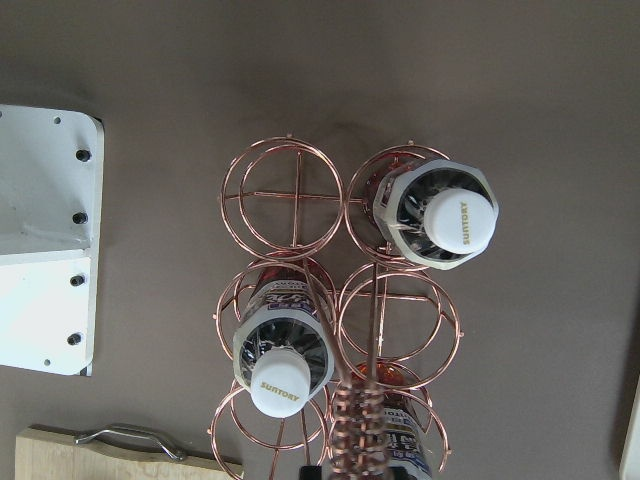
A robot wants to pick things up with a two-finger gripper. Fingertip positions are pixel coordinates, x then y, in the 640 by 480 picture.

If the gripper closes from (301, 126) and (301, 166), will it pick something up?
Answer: Yes

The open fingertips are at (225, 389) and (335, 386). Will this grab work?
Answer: Yes

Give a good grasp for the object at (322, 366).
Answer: [[210, 393], [351, 380]]

